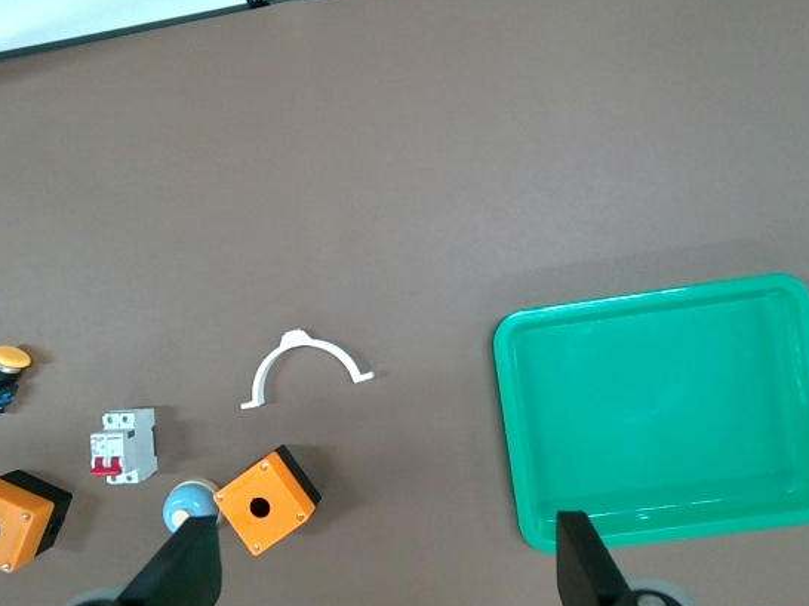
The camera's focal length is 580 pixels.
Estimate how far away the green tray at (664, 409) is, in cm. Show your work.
Physical span ≈ 26.3 cm
Opposite edges: (648, 292), (683, 537)
Apparent span = √((683 - 648)² + (537 - 292)²) = 247 px
Distance from the camera = focal length × physical span / apparent span = 580 × 26.3 / 247 = 61.8 cm
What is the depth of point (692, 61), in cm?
61.5
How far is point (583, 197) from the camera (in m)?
0.626
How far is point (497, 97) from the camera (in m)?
0.629
